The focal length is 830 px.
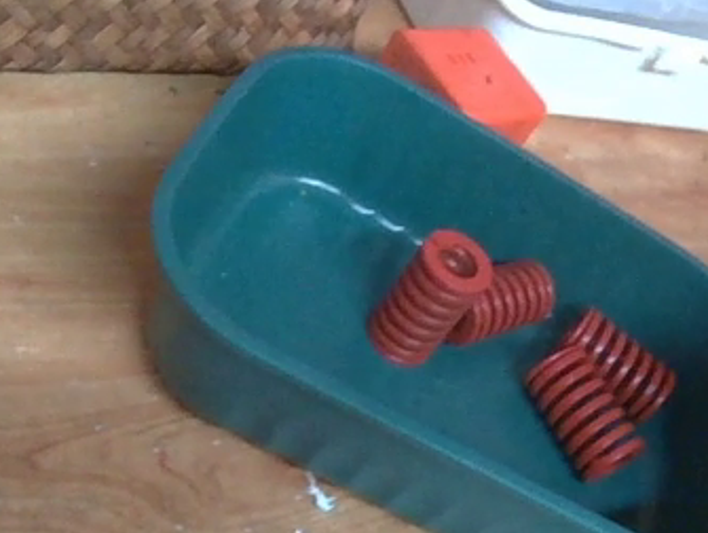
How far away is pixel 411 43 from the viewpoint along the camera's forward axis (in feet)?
1.262

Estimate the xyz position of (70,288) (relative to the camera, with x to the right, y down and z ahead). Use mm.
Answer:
(-100, 9, 301)

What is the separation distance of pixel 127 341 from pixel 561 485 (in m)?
0.179

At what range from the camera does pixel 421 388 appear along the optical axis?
332mm

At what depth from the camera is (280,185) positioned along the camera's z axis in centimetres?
36.6

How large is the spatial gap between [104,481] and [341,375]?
99 mm

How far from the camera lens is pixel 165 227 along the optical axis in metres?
0.248

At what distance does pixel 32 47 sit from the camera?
1.115 ft

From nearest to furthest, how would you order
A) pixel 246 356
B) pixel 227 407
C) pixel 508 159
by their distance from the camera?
pixel 246 356 < pixel 227 407 < pixel 508 159

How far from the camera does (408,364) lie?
0.334m

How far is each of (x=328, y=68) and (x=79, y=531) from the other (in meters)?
0.196

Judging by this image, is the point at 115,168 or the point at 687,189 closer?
the point at 115,168

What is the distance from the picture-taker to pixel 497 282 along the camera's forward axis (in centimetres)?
34.7

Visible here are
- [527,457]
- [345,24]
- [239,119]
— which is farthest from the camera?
[345,24]

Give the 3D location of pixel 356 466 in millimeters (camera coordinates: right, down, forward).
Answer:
(1, 64, 259)

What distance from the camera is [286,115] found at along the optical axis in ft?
1.129

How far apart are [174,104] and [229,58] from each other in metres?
0.033

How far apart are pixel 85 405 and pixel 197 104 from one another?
0.545ft

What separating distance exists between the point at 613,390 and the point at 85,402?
0.213m

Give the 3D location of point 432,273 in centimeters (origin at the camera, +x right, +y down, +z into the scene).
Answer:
(2.9, 0.3, 30.3)

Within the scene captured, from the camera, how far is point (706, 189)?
54.9cm

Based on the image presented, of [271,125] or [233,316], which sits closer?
[233,316]

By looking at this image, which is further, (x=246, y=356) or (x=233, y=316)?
(x=233, y=316)
